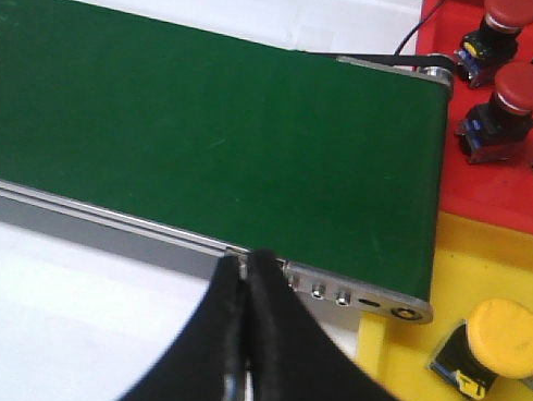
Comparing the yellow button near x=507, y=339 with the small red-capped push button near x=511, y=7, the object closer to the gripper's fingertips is the yellow button.
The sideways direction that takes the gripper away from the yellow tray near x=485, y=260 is left.
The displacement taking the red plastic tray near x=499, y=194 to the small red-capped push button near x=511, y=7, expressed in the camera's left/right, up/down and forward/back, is 0.007 m right, 0.134 m up and 0.002 m back.
